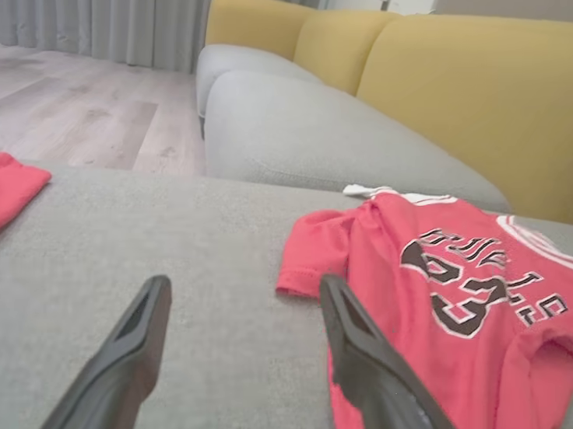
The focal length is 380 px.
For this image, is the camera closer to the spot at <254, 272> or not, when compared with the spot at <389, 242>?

yes

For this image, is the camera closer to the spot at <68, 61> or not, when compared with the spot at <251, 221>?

no

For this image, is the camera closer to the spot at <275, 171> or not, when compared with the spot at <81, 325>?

no

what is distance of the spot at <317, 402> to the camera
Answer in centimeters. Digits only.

19.2

